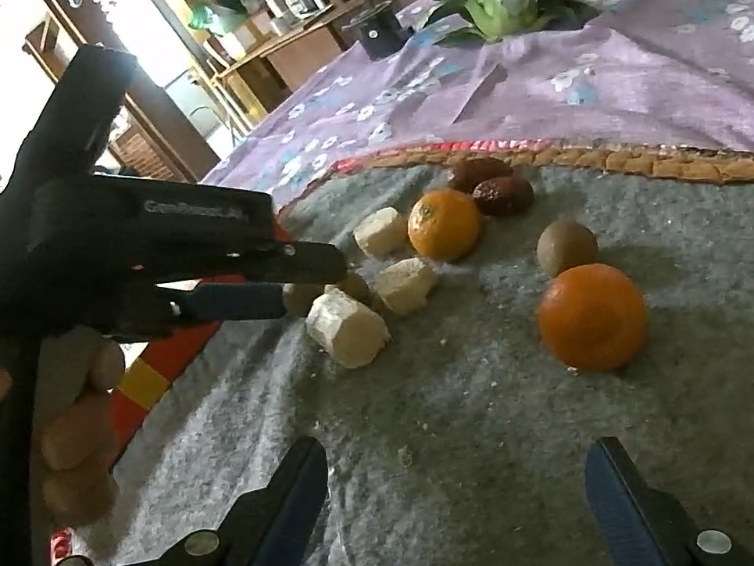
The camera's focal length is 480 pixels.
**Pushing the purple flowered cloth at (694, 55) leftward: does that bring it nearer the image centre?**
yes

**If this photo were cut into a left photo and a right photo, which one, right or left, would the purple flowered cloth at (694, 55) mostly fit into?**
right

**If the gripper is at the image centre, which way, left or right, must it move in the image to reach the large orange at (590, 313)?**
right

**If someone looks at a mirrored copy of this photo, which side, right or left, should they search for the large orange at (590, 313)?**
left

